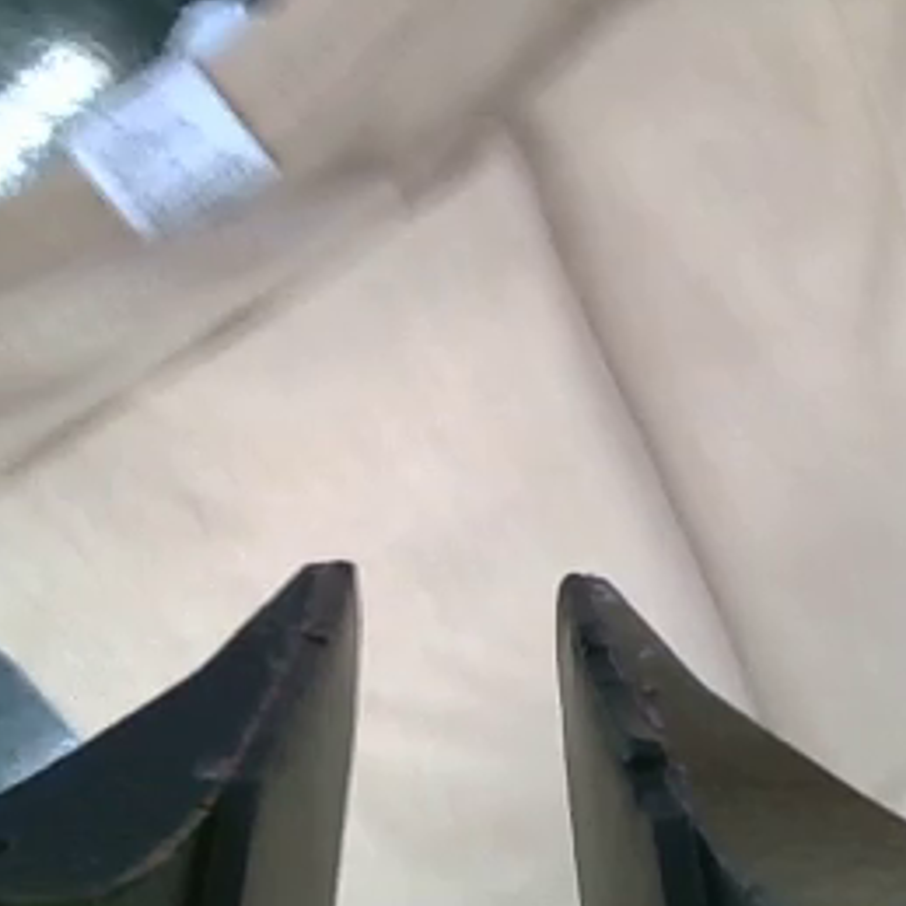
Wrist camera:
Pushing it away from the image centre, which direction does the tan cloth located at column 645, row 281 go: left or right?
right
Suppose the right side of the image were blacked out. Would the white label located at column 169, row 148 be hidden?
no
